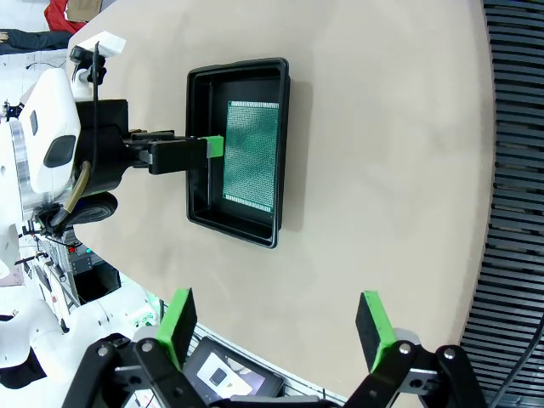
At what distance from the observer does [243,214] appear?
1.204 feet

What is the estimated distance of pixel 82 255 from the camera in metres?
1.687

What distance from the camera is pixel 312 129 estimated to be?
11.53 inches

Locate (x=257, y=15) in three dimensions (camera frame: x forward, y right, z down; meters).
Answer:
(0.296, -0.017, -0.224)

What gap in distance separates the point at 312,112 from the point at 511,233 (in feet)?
0.702

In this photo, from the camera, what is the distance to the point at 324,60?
0.881 feet

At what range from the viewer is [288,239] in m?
0.338

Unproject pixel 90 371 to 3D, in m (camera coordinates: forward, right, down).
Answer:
(0.076, -0.058, 0.051)

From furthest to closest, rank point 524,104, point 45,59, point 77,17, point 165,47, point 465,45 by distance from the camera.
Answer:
point 45,59, point 77,17, point 165,47, point 465,45, point 524,104

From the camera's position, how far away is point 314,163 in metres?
0.300

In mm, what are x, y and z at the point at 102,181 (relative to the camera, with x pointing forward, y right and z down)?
(235, -147, -26)

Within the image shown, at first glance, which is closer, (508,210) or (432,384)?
(432,384)

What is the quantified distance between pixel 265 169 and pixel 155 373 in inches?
10.79

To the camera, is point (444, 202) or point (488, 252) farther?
point (444, 202)

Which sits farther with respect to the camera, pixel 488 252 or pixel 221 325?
pixel 221 325

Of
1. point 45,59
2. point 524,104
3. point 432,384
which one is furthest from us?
point 45,59

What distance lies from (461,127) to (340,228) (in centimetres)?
15.1

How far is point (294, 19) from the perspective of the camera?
0.896ft

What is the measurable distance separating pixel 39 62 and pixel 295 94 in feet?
11.468

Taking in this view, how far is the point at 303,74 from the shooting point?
0.935 ft

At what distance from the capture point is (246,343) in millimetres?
420

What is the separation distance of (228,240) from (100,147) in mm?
212

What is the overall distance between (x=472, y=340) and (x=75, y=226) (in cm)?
94.5
